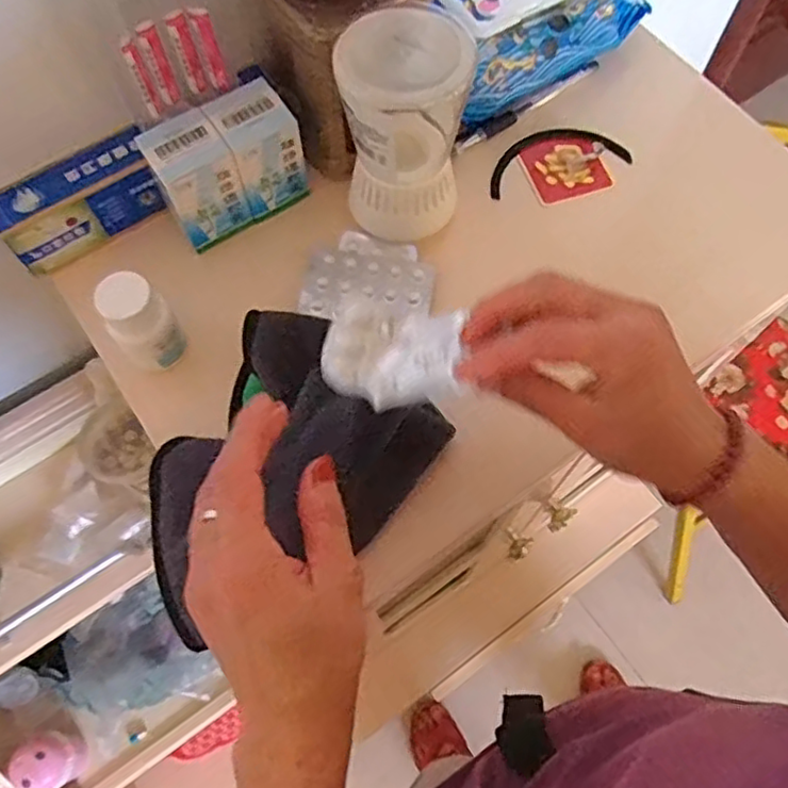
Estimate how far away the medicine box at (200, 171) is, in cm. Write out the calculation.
Opposite edges: (168, 119), (230, 236)
True size ≈ 8.7 cm
Apparent size = √((230 - 168)² + (236 - 119)²) = 132 px
Focal length ≈ 680 px
Distance from the camera = focal length × true size / apparent size = 680 × 8.7 / 132 = 44.8 cm
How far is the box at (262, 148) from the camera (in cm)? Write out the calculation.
Opposite edges: (237, 87), (292, 205)
True size ≈ 8.7 cm
Apparent size = √((292 - 237)² + (205 - 87)²) = 130 px
Distance from the camera = focal length × true size / apparent size = 680 × 8.7 / 130 = 45.5 cm
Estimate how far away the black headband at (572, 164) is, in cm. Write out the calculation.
Opposite edges: (489, 190), (630, 152)
True size ≈ 10.7 cm
Apparent size = √((630 - 489)² + (190 - 152)²) = 146 px
Distance from the camera = focal length × true size / apparent size = 680 × 10.7 / 146 = 49.8 cm
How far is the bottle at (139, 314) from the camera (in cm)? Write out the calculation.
Opposite edges: (109, 275), (171, 367)
True size ≈ 6.7 cm
Apparent size = √((171 - 109)² + (367 - 275)²) = 111 px
Distance from the camera = focal length × true size / apparent size = 680 × 6.7 / 111 = 41.0 cm
